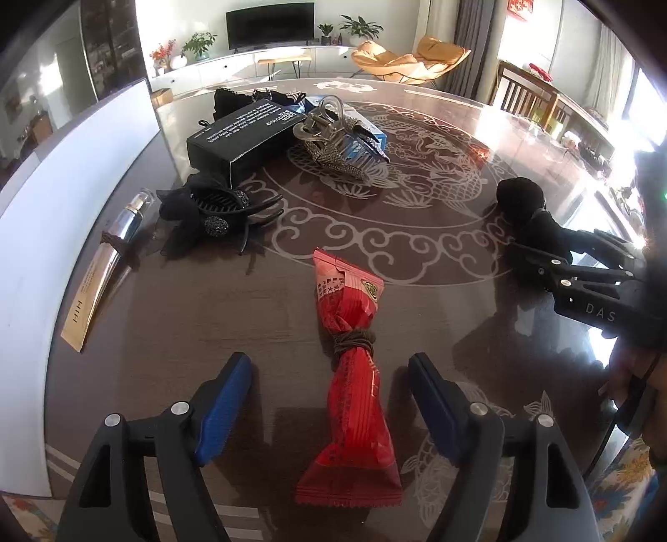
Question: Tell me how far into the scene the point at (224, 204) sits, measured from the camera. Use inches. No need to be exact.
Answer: 6

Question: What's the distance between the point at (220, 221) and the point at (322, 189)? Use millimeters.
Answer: 86

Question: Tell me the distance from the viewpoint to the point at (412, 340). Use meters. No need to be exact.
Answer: 0.13

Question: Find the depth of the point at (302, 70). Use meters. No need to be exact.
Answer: 1.84

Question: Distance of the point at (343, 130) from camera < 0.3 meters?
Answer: yes

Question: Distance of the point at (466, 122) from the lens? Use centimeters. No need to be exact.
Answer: 32

